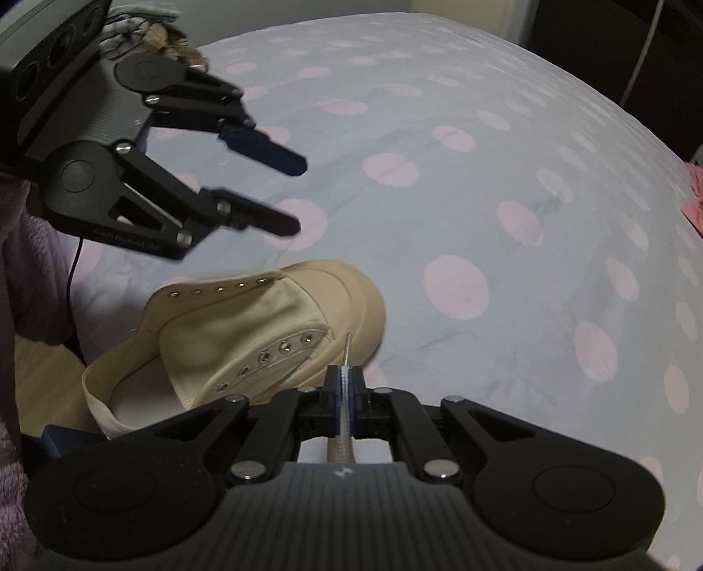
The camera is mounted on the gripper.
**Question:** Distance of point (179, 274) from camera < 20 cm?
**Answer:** No.

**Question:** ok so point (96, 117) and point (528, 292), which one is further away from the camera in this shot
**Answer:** Point (528, 292).

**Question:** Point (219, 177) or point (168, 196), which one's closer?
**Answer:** Point (168, 196).

